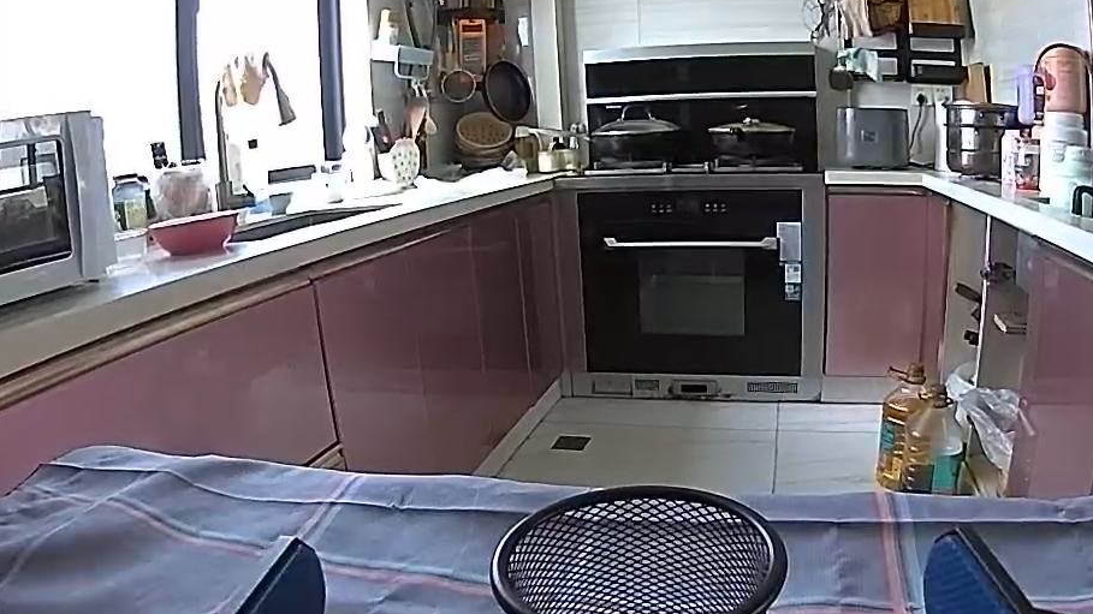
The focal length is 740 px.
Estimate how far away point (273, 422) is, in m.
1.08
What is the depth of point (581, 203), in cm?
247.9
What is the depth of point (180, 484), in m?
0.45
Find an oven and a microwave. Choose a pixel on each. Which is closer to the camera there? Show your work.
Oven: pixel (698, 284), depth ≈ 248.2 cm
Microwave: pixel (3, 203), depth ≈ 71.1 cm
Depths: 71.1 < 248.2
Closer: microwave
